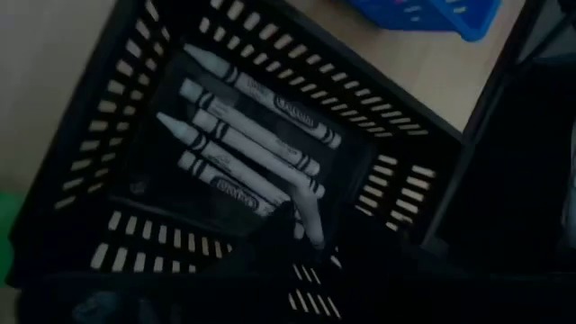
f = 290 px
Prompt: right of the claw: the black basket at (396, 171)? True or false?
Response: true

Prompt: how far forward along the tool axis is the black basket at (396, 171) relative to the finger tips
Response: approx. 0.058 meters

